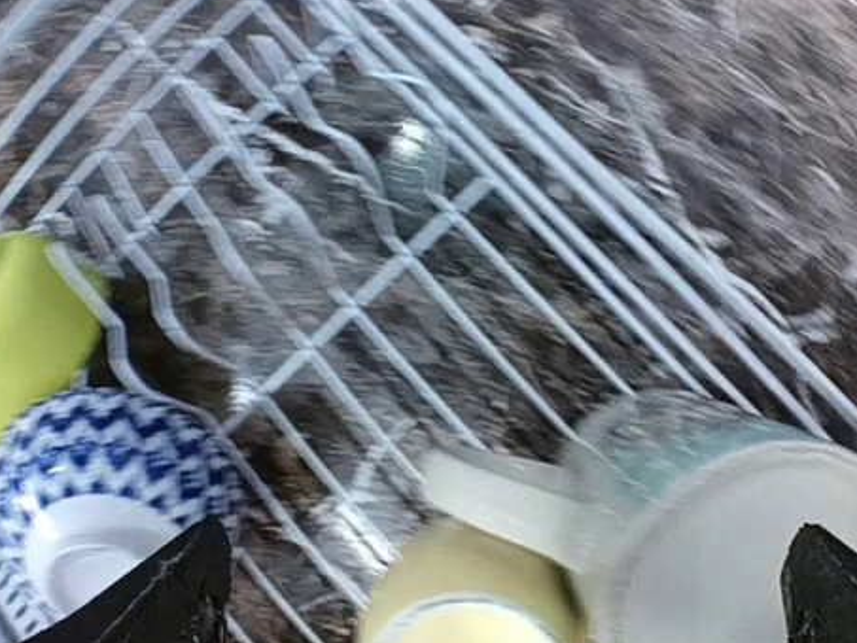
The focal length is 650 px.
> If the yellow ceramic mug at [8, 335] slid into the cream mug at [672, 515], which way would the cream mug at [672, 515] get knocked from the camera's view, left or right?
right
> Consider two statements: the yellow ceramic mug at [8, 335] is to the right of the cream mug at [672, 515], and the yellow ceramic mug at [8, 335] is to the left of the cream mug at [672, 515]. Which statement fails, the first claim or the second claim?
the first claim
